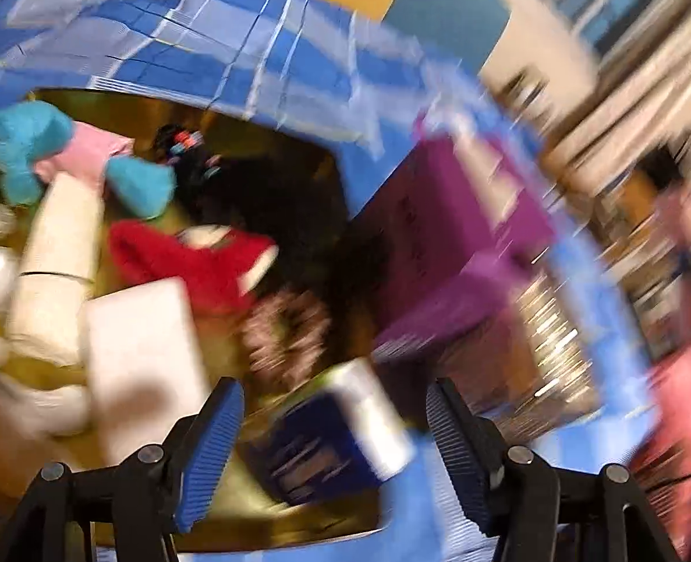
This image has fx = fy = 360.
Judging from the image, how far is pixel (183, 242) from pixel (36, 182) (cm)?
12.3 cm

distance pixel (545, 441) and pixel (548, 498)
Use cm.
30.6 cm

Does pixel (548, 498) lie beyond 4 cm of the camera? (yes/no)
Yes

